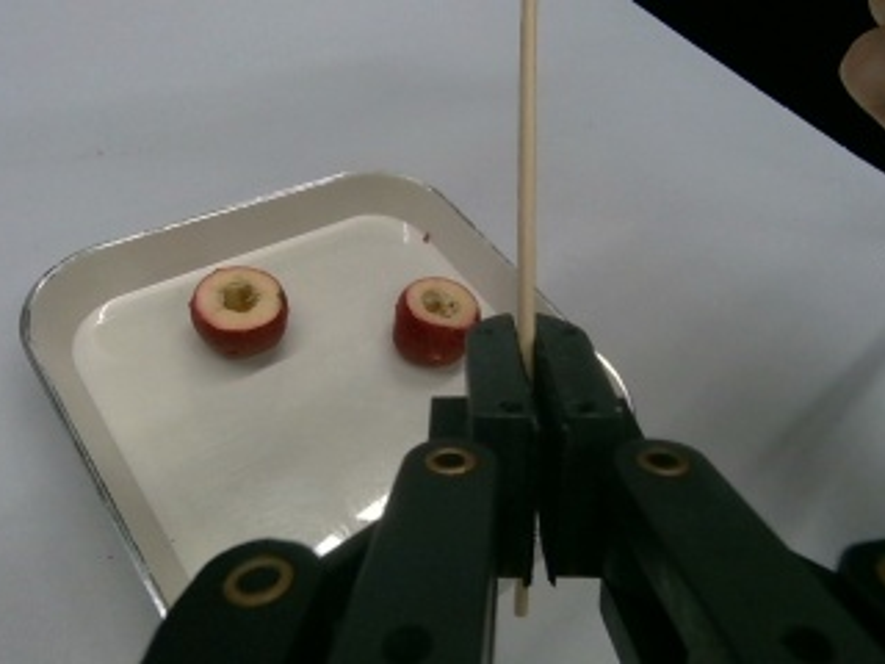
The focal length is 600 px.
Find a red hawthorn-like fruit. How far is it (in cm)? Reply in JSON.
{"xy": [236, 300], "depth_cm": 19.3}
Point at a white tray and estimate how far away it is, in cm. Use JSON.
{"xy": [241, 449], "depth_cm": 17.6}
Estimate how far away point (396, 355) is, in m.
0.211
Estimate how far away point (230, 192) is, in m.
0.242
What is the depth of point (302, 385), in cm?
19.4
